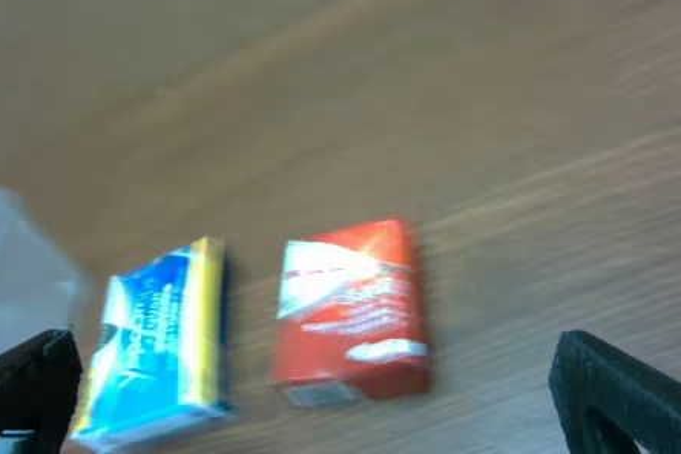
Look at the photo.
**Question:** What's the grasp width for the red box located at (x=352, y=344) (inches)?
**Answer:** 3.0 in wide.

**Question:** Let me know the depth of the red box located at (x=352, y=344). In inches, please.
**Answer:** Estimated at 9.2 in.

